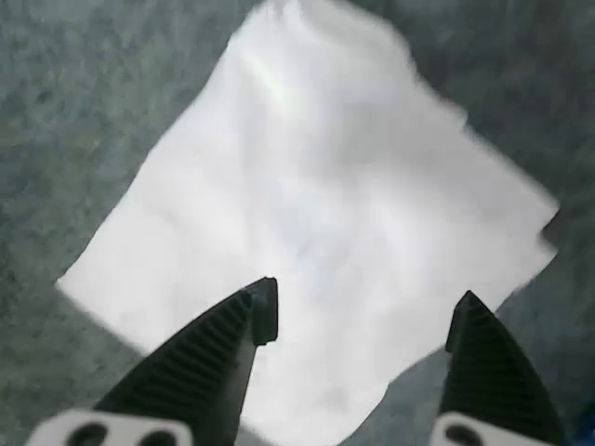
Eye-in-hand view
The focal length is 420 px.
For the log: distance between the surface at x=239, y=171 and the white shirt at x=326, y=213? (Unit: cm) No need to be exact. 4 cm
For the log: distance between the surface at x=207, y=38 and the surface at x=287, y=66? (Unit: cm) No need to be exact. 3 cm
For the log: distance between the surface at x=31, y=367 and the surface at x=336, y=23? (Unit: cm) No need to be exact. 22 cm
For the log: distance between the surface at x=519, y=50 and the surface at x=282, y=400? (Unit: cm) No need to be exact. 19 cm
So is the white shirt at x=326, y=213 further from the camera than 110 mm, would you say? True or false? True
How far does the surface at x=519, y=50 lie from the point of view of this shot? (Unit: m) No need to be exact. 0.16 m
